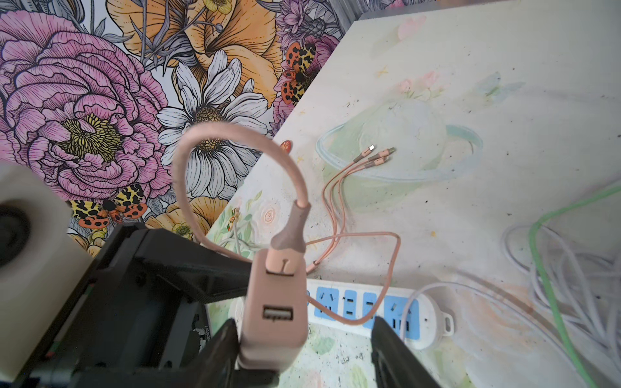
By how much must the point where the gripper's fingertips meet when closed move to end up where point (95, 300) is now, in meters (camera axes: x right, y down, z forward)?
(-0.100, -0.007, 0.011)

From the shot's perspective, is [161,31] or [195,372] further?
[161,31]

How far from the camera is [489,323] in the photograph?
19.7cm

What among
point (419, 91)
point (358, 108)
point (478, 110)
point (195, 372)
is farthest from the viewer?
point (358, 108)

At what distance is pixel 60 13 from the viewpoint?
36.2cm

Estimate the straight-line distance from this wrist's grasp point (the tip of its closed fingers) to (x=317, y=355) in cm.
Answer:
23.6

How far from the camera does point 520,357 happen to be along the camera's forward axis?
179mm

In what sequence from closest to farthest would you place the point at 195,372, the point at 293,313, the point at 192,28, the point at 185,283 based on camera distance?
the point at 195,372 → the point at 293,313 → the point at 185,283 → the point at 192,28

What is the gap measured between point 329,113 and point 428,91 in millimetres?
192

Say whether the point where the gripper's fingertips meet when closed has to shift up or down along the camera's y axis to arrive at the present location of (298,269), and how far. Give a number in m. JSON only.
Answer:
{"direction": "up", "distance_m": 0.024}

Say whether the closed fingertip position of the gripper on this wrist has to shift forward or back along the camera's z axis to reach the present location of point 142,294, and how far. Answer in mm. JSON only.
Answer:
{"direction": "forward", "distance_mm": 29}

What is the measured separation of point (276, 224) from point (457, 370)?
32.8 centimetres

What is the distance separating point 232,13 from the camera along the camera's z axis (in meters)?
0.47

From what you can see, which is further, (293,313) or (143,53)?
(143,53)

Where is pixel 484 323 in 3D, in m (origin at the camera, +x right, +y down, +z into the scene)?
(0.166, 0.102, 0.199)

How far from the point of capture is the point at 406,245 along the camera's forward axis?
26.7 centimetres

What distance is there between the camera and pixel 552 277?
184 millimetres

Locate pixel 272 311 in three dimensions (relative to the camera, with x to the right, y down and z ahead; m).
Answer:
(-0.013, 0.040, 0.088)

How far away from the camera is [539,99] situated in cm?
23.8

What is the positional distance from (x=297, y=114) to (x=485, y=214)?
44.3 centimetres

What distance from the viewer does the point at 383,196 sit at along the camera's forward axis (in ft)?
1.02

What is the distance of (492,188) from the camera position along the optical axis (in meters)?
0.23

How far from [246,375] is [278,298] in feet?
0.12

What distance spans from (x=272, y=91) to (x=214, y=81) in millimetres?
144

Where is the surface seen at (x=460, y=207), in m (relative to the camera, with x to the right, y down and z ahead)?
(0.177, 0.003, 0.246)

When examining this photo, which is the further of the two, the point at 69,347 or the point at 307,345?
the point at 307,345

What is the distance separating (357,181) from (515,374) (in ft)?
0.83
